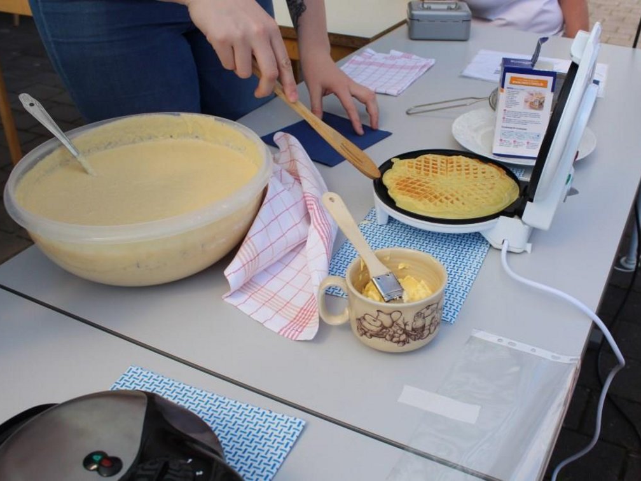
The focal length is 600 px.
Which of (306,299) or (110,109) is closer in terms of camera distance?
(306,299)

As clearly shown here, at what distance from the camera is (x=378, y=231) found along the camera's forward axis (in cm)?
94

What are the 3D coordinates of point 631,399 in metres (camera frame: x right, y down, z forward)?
(0.86, 0.44, 1.65)

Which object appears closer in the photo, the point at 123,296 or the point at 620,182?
the point at 123,296

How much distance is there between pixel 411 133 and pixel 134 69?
1.88 ft

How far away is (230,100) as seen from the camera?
1.36m

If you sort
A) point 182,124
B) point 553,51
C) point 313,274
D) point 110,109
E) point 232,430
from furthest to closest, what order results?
point 553,51
point 110,109
point 182,124
point 313,274
point 232,430

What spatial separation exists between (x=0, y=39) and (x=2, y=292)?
14.5 ft

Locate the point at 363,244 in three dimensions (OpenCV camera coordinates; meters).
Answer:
(0.05, 0.01, 0.74)

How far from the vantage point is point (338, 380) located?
0.69 meters

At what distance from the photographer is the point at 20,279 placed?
0.86 m

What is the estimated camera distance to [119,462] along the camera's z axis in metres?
0.44

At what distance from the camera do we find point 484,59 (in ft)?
5.29

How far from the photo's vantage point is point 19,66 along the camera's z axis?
401cm

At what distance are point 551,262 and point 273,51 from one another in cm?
51

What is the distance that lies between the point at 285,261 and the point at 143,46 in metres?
0.57

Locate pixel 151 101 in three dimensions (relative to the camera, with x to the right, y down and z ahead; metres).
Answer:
(-0.35, -0.28, 1.22)

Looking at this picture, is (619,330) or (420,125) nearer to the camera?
(420,125)

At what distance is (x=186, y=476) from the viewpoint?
443 mm

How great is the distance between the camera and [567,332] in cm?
75

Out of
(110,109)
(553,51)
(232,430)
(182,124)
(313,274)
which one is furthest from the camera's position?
(553,51)

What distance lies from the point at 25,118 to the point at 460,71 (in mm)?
2643

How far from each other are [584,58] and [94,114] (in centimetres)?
94
